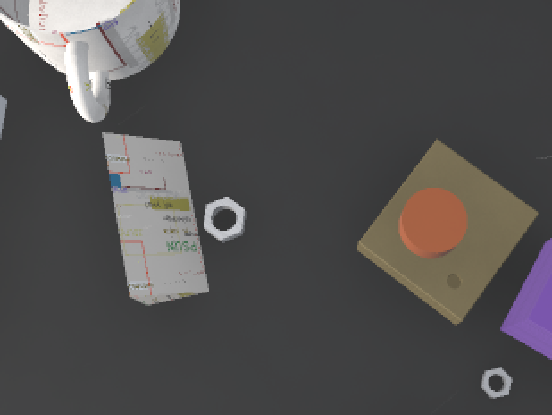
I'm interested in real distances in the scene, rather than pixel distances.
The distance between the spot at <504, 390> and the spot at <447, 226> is 9 centimeters.
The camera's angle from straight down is 11°.
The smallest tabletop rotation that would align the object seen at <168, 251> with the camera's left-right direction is 78°.
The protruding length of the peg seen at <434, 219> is 2 centimeters.
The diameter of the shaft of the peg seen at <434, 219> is 3 centimeters.
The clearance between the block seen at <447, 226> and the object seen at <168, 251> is 8 centimeters.
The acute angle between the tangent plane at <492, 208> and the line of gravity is 90°.
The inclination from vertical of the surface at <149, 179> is 35°.
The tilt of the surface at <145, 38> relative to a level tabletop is 87°.
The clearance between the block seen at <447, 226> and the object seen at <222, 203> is 6 centimeters.
